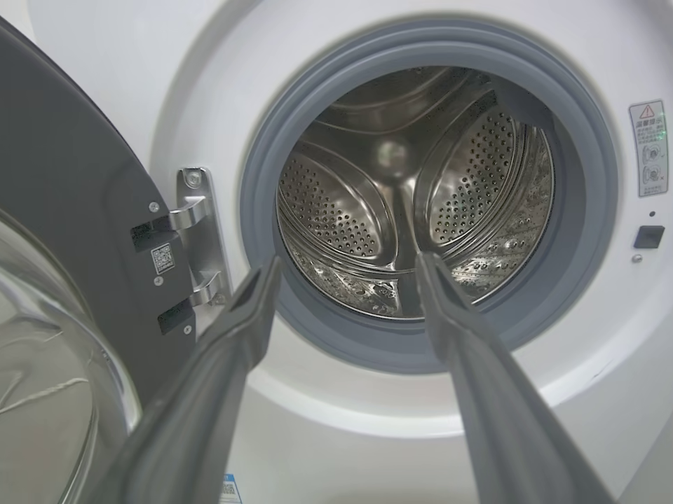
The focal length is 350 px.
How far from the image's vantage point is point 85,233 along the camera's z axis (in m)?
0.22

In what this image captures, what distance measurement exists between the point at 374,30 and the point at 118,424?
0.998 ft

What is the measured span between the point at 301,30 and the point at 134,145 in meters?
0.16

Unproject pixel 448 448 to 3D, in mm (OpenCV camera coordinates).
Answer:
(139, 246, 429)

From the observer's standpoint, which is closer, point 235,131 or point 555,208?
point 235,131

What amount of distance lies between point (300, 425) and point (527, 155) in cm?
62.2

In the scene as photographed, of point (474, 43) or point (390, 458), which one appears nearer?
point (474, 43)

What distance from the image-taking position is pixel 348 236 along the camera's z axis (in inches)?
29.86

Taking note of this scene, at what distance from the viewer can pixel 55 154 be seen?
19.9cm

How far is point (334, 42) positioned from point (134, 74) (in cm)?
15.5

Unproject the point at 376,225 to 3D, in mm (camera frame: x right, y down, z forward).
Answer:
(84, -57, 735)

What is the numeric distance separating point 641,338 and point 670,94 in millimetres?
236

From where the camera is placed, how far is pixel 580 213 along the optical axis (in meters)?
0.31

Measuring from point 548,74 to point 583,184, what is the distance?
0.10 meters

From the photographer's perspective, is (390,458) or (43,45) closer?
(43,45)

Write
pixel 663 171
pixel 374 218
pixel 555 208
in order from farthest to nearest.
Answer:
pixel 374 218 → pixel 555 208 → pixel 663 171

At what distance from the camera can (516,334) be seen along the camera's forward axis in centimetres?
36.6

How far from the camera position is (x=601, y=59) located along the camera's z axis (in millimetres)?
243

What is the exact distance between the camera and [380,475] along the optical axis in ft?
1.53

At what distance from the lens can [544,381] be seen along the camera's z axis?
390 mm

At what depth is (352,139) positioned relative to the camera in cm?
64.9

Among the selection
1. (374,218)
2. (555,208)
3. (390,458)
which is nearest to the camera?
(555,208)

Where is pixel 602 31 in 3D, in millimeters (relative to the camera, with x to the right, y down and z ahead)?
(196, -163, 234)
